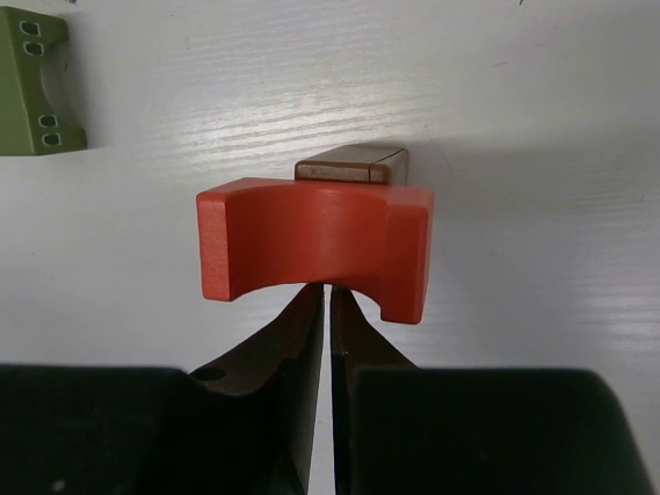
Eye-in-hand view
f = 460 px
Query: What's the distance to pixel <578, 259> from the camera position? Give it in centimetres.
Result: 18.1
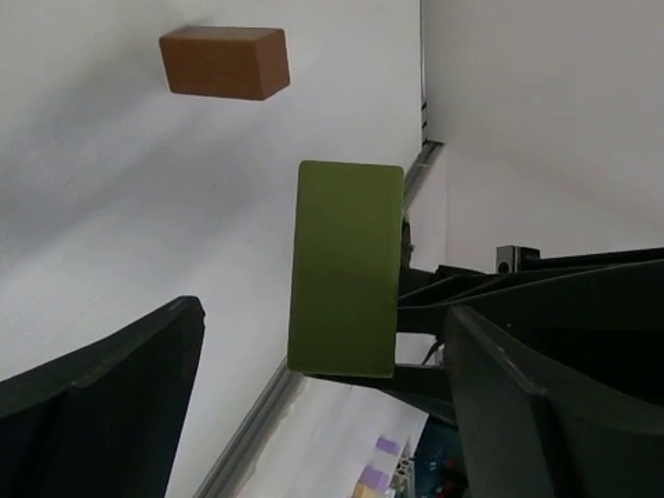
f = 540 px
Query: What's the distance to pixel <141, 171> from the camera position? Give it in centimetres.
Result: 28.8
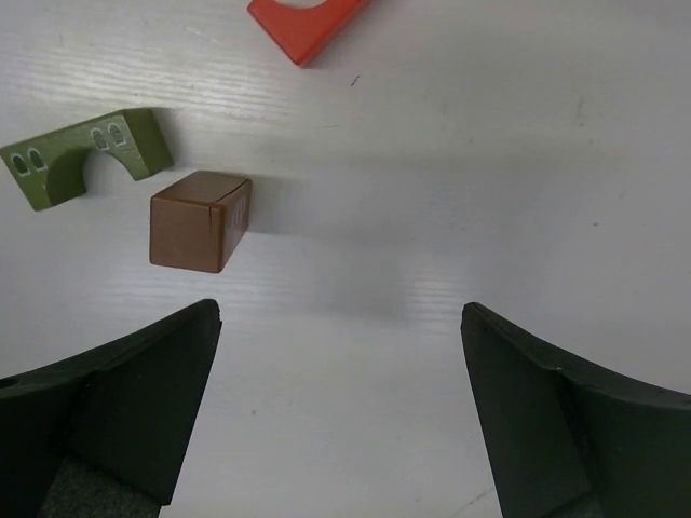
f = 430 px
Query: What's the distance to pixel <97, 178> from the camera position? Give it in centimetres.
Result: 21.7
